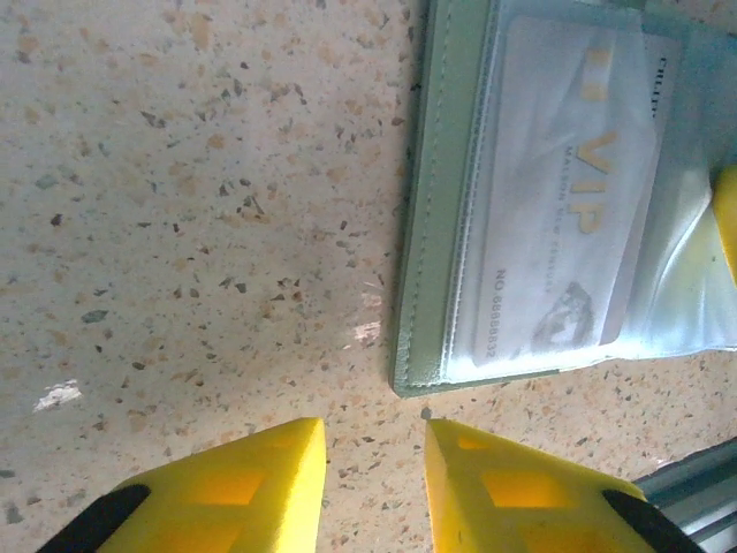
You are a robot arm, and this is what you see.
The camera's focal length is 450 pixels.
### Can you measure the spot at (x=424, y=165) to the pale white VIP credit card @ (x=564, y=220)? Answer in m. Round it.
approx 0.04 metres

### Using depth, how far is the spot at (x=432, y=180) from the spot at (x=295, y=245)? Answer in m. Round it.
Around 0.04 metres, point to point.

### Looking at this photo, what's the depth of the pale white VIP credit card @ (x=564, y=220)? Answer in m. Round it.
About 0.12 metres.

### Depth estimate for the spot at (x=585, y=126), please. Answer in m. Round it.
Looks like 0.11 metres.

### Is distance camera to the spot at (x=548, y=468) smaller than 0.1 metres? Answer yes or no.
yes

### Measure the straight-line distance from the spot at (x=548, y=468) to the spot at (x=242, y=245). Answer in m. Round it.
Estimated: 0.07 metres.

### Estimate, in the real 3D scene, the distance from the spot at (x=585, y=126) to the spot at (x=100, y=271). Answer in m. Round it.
0.12 metres or so.

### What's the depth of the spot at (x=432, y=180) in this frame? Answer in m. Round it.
Maybe 0.11 metres.

